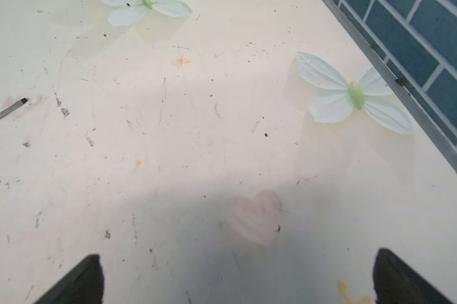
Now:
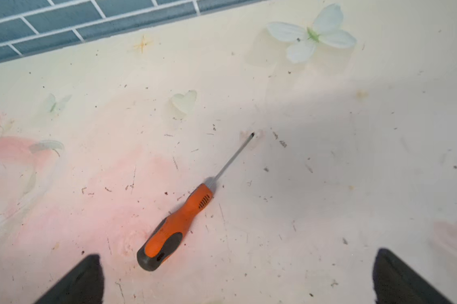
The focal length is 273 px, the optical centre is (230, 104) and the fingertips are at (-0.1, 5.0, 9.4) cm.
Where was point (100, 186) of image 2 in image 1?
out of view
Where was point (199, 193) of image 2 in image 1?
out of view
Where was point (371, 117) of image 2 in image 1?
[187, 84]
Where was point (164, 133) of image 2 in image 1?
out of view
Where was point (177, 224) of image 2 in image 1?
out of view
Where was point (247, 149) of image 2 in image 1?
[7, 119]
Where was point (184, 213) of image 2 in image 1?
out of view
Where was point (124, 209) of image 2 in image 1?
out of view
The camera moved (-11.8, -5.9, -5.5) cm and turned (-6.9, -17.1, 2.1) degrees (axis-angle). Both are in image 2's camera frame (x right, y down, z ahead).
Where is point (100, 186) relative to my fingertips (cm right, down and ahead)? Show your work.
Same point in image 1: out of view, so can't triangulate
Depth by eye ≈ 31.3 cm
Right of the camera ≈ -15.0 cm
Down from the camera ≈ 8.9 cm
From the fingertips = (right, down, depth) − fingertips = (-15.0, 8.9, 31.3) − (-0.1, 5.0, 9.4) = (-14.9, 3.9, 21.9) cm
Between the fingers? no
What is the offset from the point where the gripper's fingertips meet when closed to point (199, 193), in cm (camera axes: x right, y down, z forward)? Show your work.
Same point in image 1: out of view, so can't triangulate
Depth by eye ≈ 26.9 cm
Right of the camera ≈ -3.1 cm
Down from the camera ≈ 8.3 cm
From the fingertips = (right, down, depth) − fingertips = (-3.1, 8.3, 26.9) − (-0.1, 5.0, 9.4) = (-3.0, 3.3, 17.5) cm
Between the fingers? no
